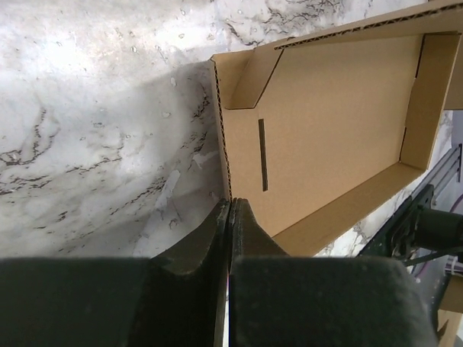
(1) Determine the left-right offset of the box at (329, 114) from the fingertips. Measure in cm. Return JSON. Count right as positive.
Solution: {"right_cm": 7}
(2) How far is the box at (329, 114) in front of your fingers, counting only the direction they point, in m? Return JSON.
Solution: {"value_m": 0.09}
